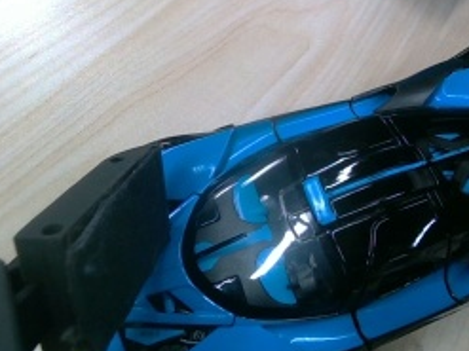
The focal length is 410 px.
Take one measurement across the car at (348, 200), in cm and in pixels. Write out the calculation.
Real size ~ 6.3 cm
Edge pixels: (318, 107), (393, 336)
Apparent size = sqrt((393 - 318)**2 + (336 - 107)**2) = 241 px
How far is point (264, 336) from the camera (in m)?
0.09
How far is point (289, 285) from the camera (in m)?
0.09
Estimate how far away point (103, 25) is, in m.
0.16
